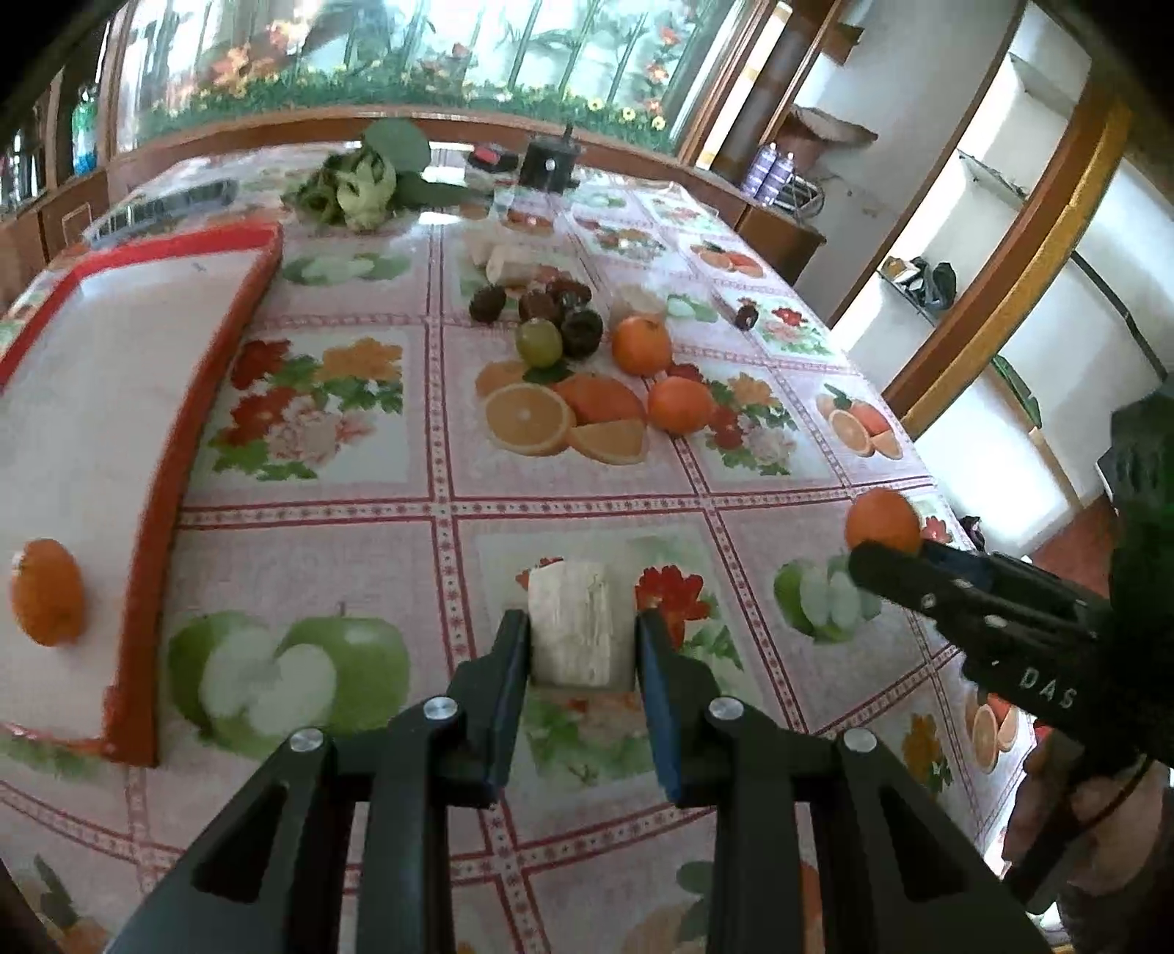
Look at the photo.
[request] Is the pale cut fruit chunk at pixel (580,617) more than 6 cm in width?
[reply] no
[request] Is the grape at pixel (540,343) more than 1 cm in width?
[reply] yes
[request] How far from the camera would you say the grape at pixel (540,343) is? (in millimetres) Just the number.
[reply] 214
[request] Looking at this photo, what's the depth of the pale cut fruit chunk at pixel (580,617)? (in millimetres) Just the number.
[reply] 108
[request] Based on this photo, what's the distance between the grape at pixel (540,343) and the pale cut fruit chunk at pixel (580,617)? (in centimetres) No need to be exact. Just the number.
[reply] 15
